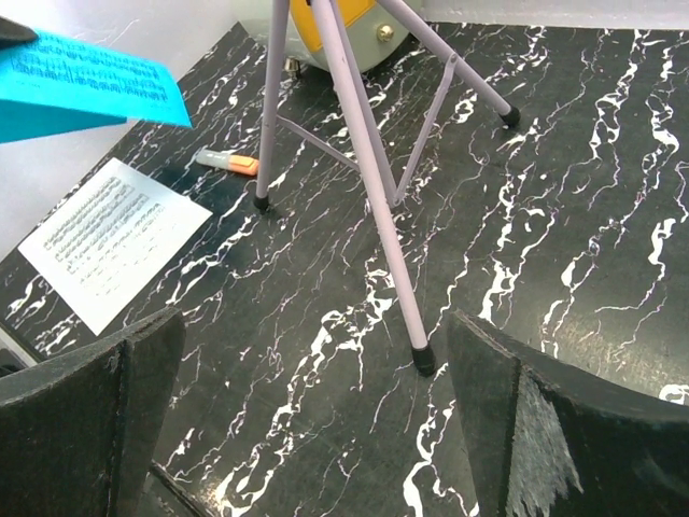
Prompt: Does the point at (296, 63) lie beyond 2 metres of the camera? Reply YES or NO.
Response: NO

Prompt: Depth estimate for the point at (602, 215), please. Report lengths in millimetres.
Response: Maybe 444 millimetres.

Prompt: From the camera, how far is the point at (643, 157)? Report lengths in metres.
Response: 0.467 metres or so.

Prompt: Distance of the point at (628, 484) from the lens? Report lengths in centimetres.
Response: Roughly 6.0 centimetres from the viewpoint.

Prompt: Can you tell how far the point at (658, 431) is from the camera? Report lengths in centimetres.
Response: 5.3 centimetres or so.

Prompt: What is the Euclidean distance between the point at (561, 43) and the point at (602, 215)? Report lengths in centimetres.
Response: Roughly 28.4 centimetres in a straight line.

